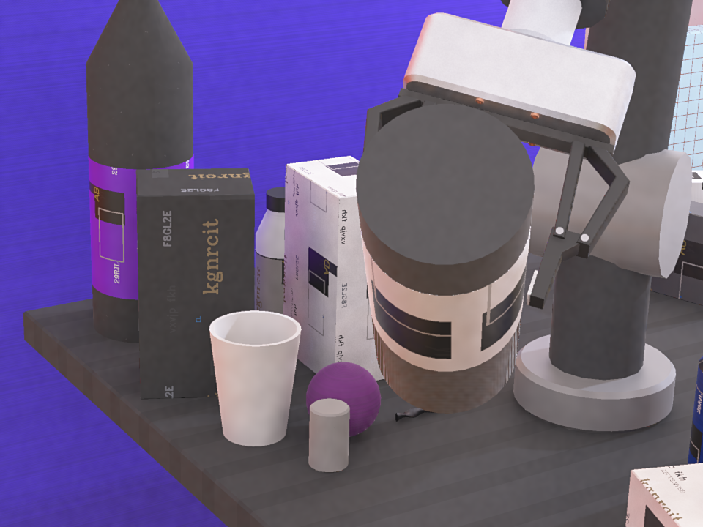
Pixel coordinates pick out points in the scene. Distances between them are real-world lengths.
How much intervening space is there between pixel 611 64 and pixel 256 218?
2.575ft

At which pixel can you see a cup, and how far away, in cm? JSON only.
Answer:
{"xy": [255, 374], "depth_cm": 121.7}

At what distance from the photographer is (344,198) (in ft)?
4.226

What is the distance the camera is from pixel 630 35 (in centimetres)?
123.5

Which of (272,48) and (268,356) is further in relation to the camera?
(272,48)

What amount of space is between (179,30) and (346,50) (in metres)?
0.196

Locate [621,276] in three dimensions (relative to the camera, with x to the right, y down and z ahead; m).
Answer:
(0.204, 0.010, 1.262)

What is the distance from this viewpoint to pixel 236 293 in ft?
4.247

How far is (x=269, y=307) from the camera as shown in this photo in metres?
1.425

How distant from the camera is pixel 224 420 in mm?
1250

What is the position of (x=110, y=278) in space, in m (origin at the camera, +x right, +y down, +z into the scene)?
(-0.203, 0.013, 1.407)

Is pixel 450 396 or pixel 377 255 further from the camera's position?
pixel 450 396

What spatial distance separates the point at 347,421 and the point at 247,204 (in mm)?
189

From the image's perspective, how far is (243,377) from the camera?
1.219 metres

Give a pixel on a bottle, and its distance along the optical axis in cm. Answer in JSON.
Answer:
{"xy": [445, 252], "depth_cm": 80.6}

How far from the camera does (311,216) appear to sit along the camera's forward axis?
133.4 centimetres

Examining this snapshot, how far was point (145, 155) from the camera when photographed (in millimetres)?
1362

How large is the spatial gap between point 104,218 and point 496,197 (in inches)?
25.11

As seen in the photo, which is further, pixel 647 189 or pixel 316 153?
pixel 316 153
